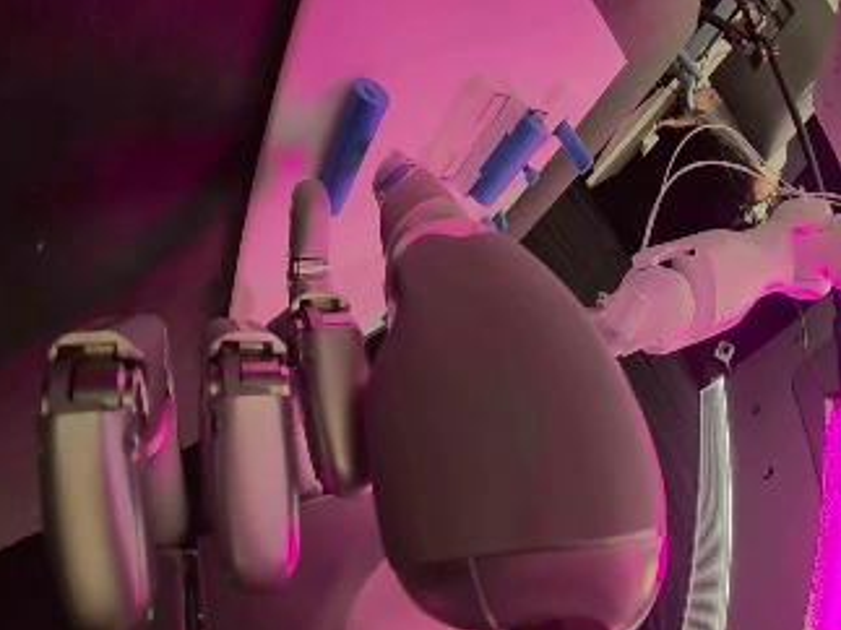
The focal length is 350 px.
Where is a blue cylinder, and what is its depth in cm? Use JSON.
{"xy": [529, 131], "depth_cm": 19.3}
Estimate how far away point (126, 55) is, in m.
0.068
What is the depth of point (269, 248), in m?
0.164
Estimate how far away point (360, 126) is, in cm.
11.8
